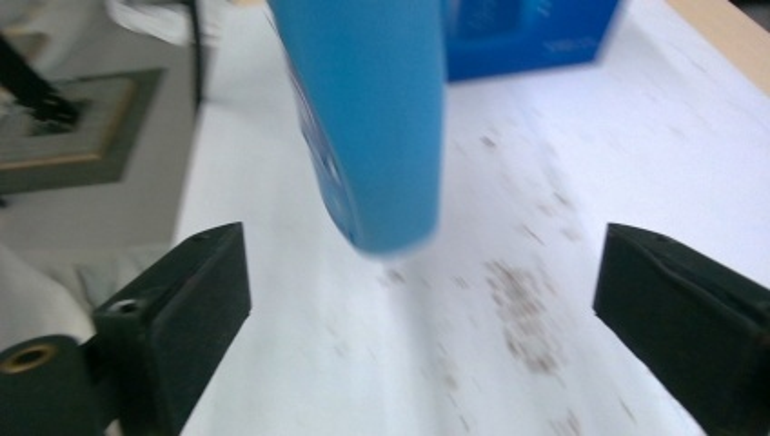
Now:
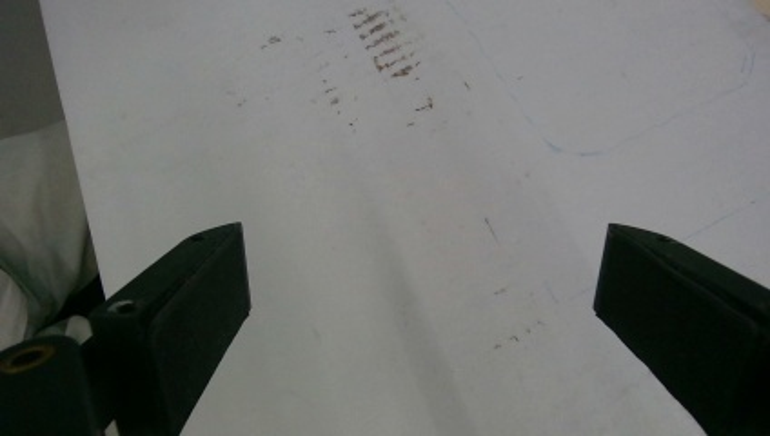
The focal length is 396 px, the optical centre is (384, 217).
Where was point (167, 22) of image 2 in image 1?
[291, 224]
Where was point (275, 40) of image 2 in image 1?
[395, 277]
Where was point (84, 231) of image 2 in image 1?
hidden
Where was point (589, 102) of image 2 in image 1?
out of view
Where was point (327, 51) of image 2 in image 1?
[452, 308]
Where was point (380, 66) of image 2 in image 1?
[513, 347]
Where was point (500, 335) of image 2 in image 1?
out of view
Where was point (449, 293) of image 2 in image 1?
out of view
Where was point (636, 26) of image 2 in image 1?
out of view
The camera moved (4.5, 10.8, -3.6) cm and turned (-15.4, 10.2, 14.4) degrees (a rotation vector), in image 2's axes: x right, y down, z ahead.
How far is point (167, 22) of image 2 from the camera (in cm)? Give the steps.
Match in image 1: (291, 224)
Lens distortion: small
Without the rotation = (291, 224) rotated by (15.4, -10.2, -14.4) degrees = (201, 148)
Parallax in y = 148 - 22 = 126 px
Pixels from centre = 148 - 217 = -69 px
Depth = (focal length × move down - pixels from centre × move ahead) / parallax = (396 × 10.8 - (-69) × (-3.6)) / 126 = (4276.8 - 248.4) / 126 = 4028.4 / 126 = 32.0 cm
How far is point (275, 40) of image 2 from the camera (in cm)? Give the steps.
Match in image 1: (395, 277)
Lens distortion: small
Without the rotation = (395, 277) rotated by (15.4, -10.2, -14.4) degrees = (326, 175)
Parallax in y = 175 - 40 = 135 px
Pixels from centre = 175 - 217 = -42 px
Depth = (focal length × move down - pixels from centre × move ahead) / parallax = (396 × 10.8 - (-42) × (-3.6)) / 135 = (4276.8 - 151.2) / 135 = 4125.6 / 135 = 30.6 cm
